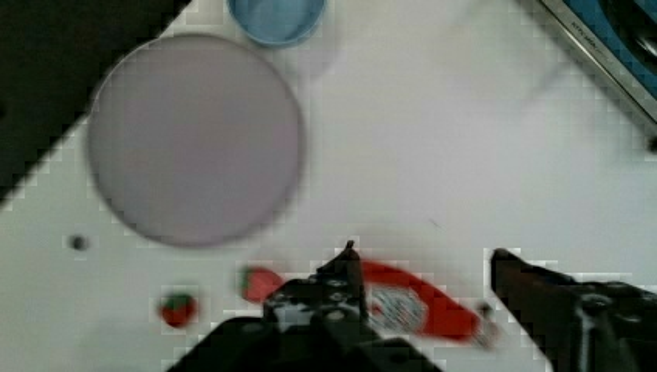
| estimated depth of the spot at [163, 295] | 532 mm. |
| the spot at [632, 118] z-depth | 529 mm. |
| camera depth of the spot at [292, 20] | 518 mm. |
